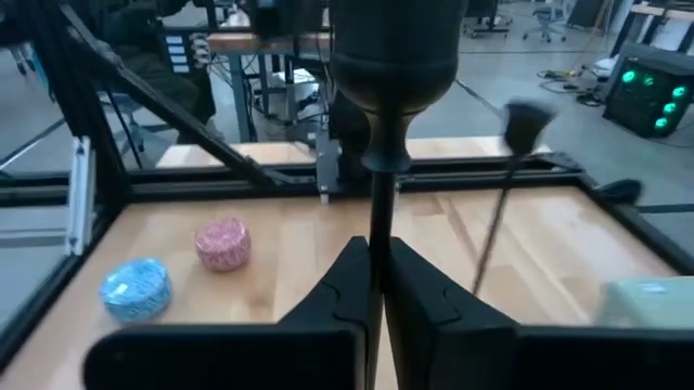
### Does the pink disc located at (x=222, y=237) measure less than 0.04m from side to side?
No.

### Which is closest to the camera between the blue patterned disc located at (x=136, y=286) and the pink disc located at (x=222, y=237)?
The blue patterned disc.

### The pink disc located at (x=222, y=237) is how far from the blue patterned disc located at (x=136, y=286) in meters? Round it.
0.10m.

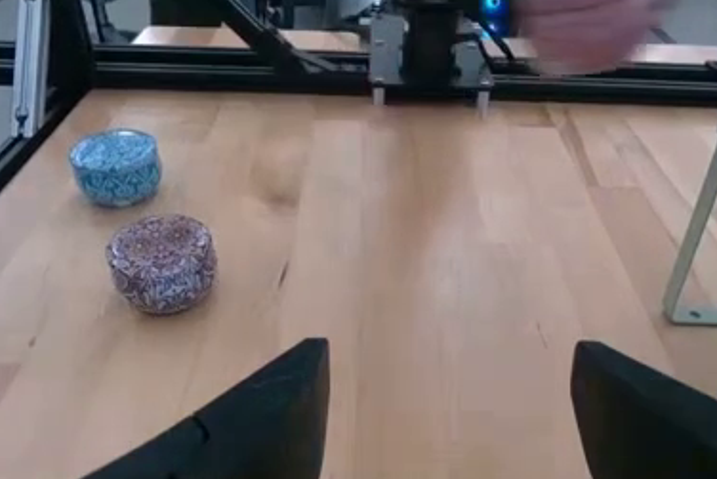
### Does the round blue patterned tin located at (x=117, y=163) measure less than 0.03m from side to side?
No.

